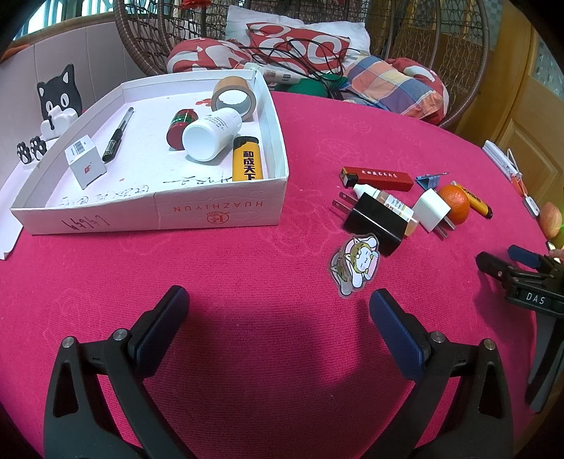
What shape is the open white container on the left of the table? It is a shallow rectangular box.
From the camera, how far is the red jar at (180, 125)? Measure in meters. Digits only. 0.167
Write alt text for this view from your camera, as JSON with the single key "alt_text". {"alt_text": "Black gripper fingers over a pink tablecloth, with an open white box of small items on the left and assorted small objects on the right"}
Say whether the spot at (351, 53) is located less than 1 m from the camera that shot this. True or false? true
How far is the tape roll at (233, 97) away from the red jar at (180, 125)? Measure in meters. Digits only. 0.095
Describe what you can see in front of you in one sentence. A table with a bright pink cloth holds a white open box with a few items in it, a cluster of small objects and a sticker, with black gripper fingers in the foreground and cushions on wicker seats behind.
